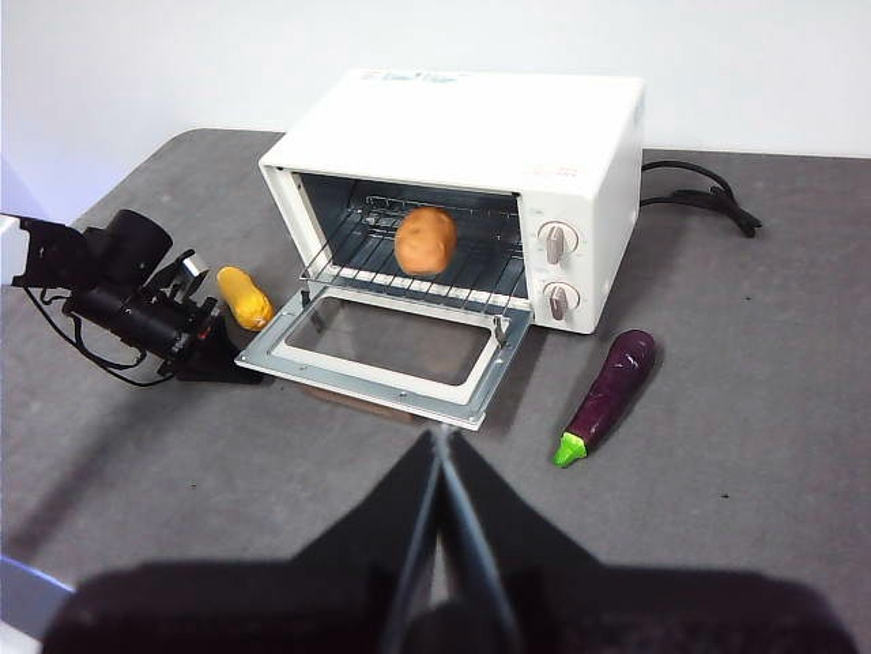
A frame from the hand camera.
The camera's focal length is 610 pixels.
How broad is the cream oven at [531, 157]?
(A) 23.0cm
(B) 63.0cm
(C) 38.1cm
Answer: C
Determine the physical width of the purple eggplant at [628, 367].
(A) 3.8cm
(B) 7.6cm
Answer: A
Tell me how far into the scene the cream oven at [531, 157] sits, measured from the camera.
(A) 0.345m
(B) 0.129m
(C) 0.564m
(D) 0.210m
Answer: C
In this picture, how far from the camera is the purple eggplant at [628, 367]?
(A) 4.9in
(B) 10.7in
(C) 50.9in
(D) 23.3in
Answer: D
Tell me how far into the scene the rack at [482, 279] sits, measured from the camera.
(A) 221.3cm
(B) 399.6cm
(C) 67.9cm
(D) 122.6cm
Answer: C
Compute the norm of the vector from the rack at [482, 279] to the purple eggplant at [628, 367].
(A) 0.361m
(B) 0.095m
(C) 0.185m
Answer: C
